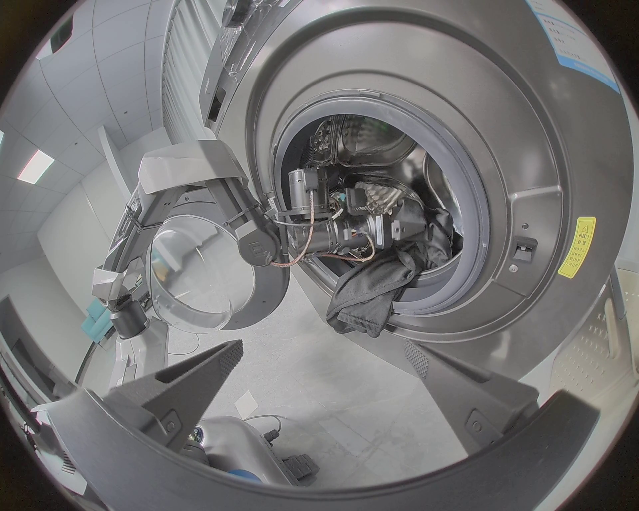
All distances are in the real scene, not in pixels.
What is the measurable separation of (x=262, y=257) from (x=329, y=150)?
417 millimetres

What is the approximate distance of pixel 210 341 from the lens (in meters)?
0.85

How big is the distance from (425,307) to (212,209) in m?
0.42

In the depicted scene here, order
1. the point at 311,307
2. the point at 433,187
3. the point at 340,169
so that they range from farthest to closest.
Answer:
the point at 311,307 > the point at 340,169 > the point at 433,187

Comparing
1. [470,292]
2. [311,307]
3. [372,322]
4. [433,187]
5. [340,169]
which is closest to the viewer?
[470,292]

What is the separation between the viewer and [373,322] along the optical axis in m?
0.27

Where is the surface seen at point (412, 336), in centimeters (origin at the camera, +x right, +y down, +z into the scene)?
(17.1, 15.1, 27.8)

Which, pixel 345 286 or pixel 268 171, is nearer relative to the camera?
pixel 268 171

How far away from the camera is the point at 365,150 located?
420 millimetres

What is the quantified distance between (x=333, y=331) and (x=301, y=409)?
0.30m

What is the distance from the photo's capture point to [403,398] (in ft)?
1.17

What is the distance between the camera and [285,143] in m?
0.20

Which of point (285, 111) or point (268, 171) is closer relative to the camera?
point (285, 111)

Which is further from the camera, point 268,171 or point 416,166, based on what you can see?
point 416,166

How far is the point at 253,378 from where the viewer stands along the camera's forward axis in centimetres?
57.8

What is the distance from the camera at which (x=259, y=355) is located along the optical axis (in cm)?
66.6

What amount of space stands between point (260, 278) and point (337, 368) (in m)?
0.39

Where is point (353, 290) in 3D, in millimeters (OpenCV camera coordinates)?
(66, 68, 324)

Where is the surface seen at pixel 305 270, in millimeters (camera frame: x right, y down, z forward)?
(-37, 41, 447)

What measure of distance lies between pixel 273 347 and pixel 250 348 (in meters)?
0.14

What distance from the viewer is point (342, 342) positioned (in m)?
0.58

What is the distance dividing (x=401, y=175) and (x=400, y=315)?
329mm

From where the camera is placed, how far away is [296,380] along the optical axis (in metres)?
0.52
